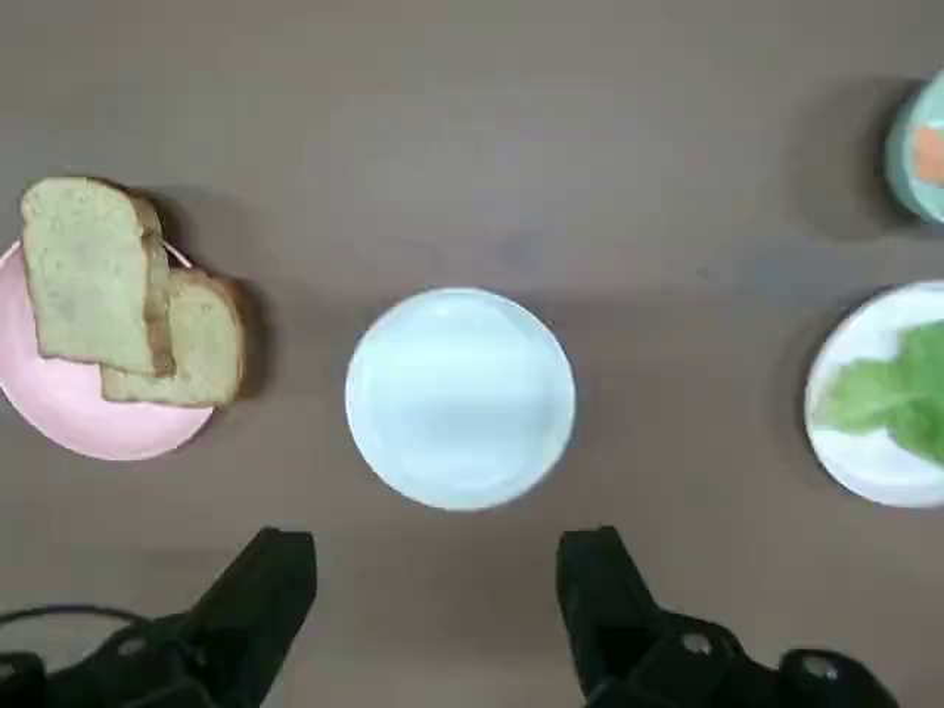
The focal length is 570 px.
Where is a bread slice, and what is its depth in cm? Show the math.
Location: (93, 250)
Edge pixels: (92, 178), (100, 361)
Size in pixels = √((100 − 92)² + (361 − 178)²) = 183 px
True size ≈ 13.8 cm
Depth = focal length × true size / size in pixels = 570 × 13.8 / 183 = 43.0 cm
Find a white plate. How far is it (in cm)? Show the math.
Location: (460, 397)
Edge pixels: (345, 399), (574, 399)
Size in pixels = 574 − 345 = 229 px
True size ≈ 18.8 cm
Depth = focal length × true size / size in pixels = 570 × 18.8 / 229 = 46.8 cm
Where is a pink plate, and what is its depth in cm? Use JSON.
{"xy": [53, 394], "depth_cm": 47.6}
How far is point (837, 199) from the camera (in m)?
0.437
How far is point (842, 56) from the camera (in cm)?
41.6
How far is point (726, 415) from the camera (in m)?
0.477
